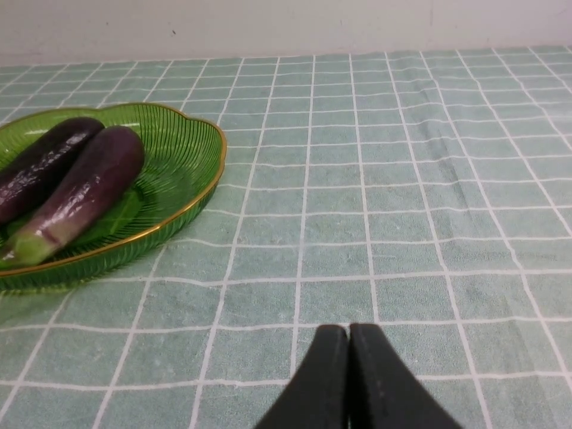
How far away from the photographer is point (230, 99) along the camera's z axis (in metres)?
0.623

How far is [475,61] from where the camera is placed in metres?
0.668

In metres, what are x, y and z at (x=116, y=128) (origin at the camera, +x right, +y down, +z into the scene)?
(-0.140, -0.071, 0.464)

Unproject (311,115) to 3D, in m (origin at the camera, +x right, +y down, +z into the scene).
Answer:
(0.027, -0.104, 0.569)

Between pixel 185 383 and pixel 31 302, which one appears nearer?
pixel 185 383

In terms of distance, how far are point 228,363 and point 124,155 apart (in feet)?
0.704

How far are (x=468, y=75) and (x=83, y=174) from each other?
1.460 feet

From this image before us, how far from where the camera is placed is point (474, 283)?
32.9cm

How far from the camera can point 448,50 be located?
713mm

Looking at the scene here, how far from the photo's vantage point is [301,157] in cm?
49.1

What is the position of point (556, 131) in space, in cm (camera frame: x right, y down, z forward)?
(25.2, -7.7, 49.0)

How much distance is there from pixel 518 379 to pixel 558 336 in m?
0.041

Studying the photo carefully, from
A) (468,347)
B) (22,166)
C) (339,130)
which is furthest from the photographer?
(339,130)

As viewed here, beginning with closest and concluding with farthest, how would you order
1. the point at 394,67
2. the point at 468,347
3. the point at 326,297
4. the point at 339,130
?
1. the point at 468,347
2. the point at 326,297
3. the point at 339,130
4. the point at 394,67

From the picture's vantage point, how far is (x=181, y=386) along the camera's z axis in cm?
28.8

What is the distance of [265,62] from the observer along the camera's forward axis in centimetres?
71.9

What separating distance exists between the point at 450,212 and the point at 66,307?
0.269 metres

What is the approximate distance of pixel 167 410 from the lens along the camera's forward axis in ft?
0.909

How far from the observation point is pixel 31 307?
35.0 centimetres

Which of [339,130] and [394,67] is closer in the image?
[339,130]

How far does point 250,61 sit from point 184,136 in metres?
0.275

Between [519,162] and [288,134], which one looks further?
[288,134]

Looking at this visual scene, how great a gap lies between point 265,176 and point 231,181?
0.095 ft
